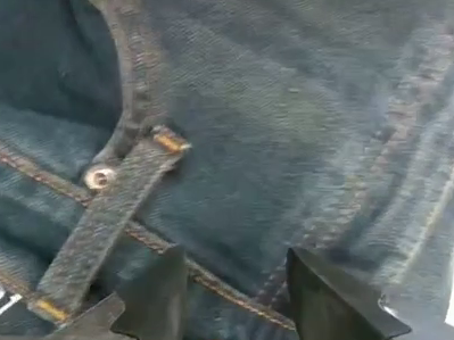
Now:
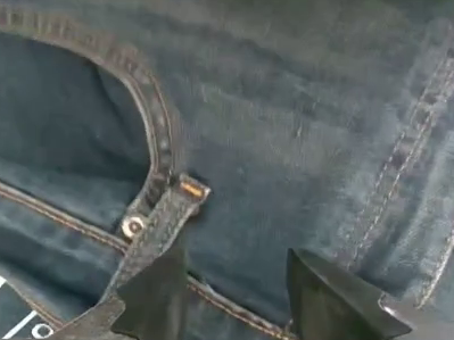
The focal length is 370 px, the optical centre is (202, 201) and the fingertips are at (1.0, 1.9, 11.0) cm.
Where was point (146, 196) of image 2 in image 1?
[115, 145]
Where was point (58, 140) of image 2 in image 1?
[15, 69]
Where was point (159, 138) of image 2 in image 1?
[136, 79]
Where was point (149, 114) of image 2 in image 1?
[126, 49]
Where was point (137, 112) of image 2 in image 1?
[112, 45]
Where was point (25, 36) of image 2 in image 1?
out of view
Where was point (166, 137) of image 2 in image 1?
[144, 78]
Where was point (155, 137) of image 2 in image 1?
[130, 77]
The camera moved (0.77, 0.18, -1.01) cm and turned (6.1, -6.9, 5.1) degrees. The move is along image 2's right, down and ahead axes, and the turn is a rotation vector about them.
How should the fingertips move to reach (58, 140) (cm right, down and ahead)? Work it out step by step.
Same point in image 1: (15, 69)
Lens distortion: small
Without the rotation = (15, 69) rotated by (-6.1, 6.9, -5.1) degrees = (64, 131)
Shift in y = 131 − 140 = -9 px, too small to triangulate
Estimated depth ≈ 17.8 cm
Right of the camera = (x − centre x) × depth / focal length = (58 − 202) × 17.8 / 370 = -6.9 cm
Down from the camera = (y − centre y) × depth / focal length = (140 − 201) × 17.8 / 370 = -2.9 cm
Offset = (right, down, depth) − fingertips = (-6.9, -2.9, 17.8) − (1.0, 1.9, 11.0) = (-7.9, -4.8, 6.8) cm
If I closed now, would that point be between the fingertips? no
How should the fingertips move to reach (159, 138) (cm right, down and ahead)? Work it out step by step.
Same point in image 1: (136, 79)
Lens distortion: small
Without the rotation = (136, 79) rotated by (-6.1, 6.9, -5.1) degrees = (174, 127)
Shift in x = 174 − 159 = 15 px
Pixels from centre = 174 − 202 = -28 px
Depth = (focal length × move right − pixels from centre × move ahead) / shift = (370 × 0.77 − (-28) × (-1.01)) / 15 = (284.9 − 28.28) / 15 = 256.62 / 15 = 17.1 cm
Right of the camera = (x − centre x) × depth / focal length = (159 − 202) × 17.1 / 370 = -2.0 cm
Down from the camera = (y − centre y) × depth / focal length = (138 − 201) × 17.1 / 370 = -2.9 cm
Offset = (right, down, depth) − fingertips = (-2.0, -2.9, 17.1) − (1.0, 1.9, 11.0) = (-3.0, -4.8, 6.1) cm
If I closed now, would that point be between the fingertips? no
